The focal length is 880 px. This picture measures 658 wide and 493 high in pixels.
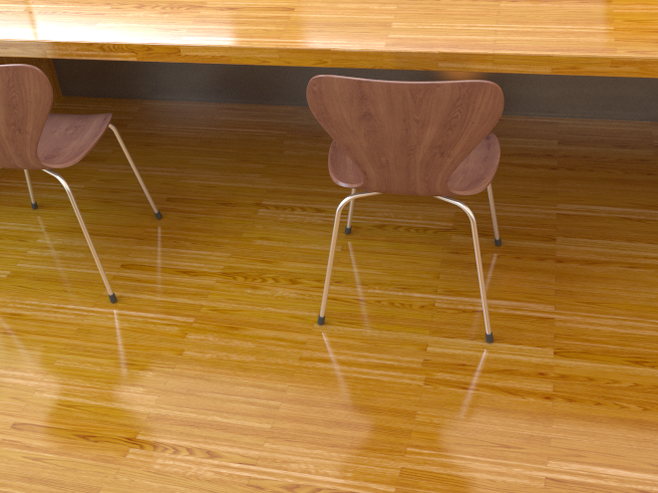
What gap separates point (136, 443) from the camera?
6.39 feet

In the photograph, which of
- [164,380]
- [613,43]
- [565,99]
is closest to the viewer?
[613,43]

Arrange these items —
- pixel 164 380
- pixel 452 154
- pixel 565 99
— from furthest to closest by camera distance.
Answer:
pixel 565 99 > pixel 164 380 > pixel 452 154

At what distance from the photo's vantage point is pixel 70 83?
3.14 m

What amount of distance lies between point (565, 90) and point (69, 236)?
5.17 ft

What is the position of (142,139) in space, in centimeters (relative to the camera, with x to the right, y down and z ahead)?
(-62, -36, 292)

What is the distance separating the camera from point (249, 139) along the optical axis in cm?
287

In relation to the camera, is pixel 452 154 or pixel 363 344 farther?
pixel 363 344

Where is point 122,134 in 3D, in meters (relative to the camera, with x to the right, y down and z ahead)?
(-0.70, -0.38, 2.95)

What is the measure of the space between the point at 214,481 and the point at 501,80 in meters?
1.60

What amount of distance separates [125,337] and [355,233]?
0.70 m

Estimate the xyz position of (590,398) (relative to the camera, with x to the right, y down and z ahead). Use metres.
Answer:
(0.57, 0.34, 1.98)

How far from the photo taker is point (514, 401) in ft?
6.51

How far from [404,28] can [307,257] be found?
2.20 feet

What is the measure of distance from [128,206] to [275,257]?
0.53 metres

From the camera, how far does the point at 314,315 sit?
2231 mm

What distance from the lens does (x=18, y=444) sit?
6.44ft

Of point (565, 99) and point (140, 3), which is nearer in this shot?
point (140, 3)

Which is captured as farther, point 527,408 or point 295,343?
point 295,343

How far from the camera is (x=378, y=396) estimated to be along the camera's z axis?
2.02 meters

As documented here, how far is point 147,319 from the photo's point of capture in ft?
7.40

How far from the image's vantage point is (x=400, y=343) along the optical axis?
7.02ft

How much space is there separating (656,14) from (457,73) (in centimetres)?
84
